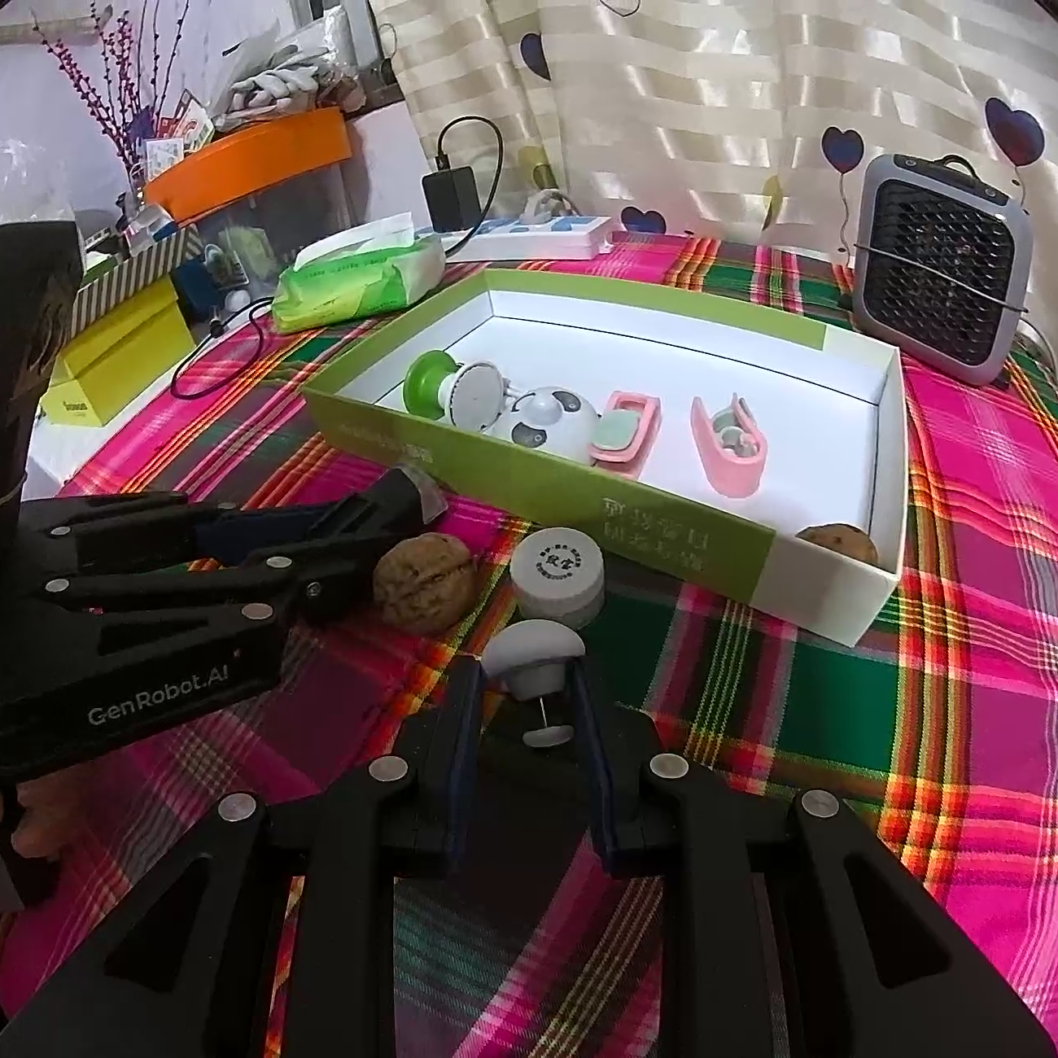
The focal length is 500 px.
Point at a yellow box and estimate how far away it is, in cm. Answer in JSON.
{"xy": [124, 351], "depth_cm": 34.9}
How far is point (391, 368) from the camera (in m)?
0.249
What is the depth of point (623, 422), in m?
0.172
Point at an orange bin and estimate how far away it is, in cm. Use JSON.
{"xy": [250, 159], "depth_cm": 34.4}
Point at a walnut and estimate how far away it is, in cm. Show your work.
Location: (426, 592)
Endpoints: (375, 600), (474, 571)
Apparent size = √((474 - 375)² + (600 - 571)²) = 103 px
Actual size ≈ 3.0 cm
Distance = focal length · actual size / apparent size = 500 · 3.0 / 103 = 14.6 cm
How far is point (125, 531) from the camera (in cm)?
12.1
